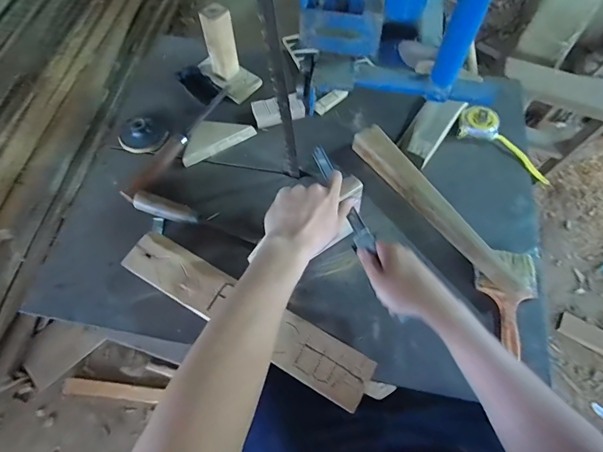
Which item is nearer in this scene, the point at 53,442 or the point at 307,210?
the point at 307,210

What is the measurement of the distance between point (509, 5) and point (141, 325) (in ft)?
8.201

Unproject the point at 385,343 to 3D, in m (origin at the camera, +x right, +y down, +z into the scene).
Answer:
(0.123, 0.174, 0.546)

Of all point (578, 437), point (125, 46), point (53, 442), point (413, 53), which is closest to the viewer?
point (578, 437)

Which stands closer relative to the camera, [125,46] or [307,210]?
[307,210]

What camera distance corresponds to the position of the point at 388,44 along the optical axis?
83.4 centimetres

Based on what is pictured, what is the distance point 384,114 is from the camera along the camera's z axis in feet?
2.417

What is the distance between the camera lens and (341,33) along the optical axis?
0.439 m

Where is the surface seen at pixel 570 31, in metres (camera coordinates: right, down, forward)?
(0.824, -0.596, 1.134)

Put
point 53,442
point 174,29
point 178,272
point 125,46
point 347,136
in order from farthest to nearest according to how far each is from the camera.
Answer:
point 174,29 > point 125,46 > point 53,442 > point 347,136 > point 178,272

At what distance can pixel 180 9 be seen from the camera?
6.582 ft

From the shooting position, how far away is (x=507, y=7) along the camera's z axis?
2082 mm

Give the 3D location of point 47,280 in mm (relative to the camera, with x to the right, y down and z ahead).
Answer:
(-402, 86, 583)

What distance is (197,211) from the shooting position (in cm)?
62.6

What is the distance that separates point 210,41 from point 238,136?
181mm

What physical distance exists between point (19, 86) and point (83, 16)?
0.417m

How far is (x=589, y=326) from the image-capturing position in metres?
1.272

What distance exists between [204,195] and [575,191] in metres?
1.613

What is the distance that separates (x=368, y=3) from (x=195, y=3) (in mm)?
1493

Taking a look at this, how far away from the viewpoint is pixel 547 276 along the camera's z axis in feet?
4.387

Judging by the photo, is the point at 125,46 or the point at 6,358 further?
the point at 125,46

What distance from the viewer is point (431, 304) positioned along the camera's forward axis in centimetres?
42.1

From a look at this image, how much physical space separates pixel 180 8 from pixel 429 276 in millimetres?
2149
